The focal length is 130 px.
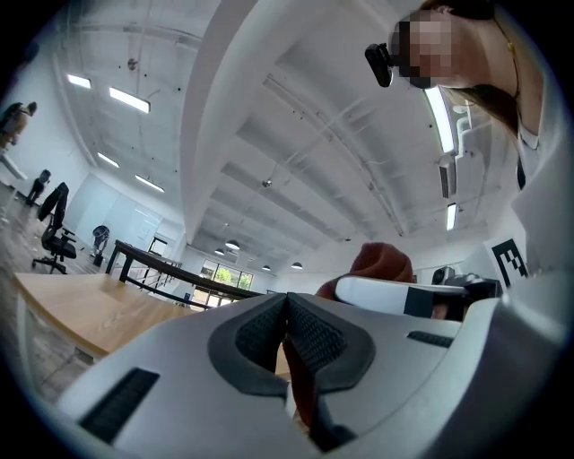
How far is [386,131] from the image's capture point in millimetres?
1696

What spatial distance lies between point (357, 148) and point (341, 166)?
550 millimetres

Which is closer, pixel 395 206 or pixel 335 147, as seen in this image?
pixel 335 147

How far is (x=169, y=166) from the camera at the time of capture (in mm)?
3390

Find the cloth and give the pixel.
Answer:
[381, 264]

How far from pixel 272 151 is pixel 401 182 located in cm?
299.5

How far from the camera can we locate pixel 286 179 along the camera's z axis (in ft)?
11.24

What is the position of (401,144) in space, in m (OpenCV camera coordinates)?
(2.070, -1.498, 1.778)

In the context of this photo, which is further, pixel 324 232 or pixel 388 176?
pixel 324 232

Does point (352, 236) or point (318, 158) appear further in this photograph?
point (352, 236)

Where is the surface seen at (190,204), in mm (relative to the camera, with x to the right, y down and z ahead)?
(-2096, -511, 2623)

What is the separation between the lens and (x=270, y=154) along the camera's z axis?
2.74 m

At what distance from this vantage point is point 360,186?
298.8 centimetres

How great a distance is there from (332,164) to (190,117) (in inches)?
103.57

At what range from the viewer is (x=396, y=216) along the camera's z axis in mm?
3464

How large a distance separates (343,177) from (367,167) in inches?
22.89

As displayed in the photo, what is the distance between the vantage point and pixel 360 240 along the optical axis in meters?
5.22

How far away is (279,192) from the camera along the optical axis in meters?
3.95
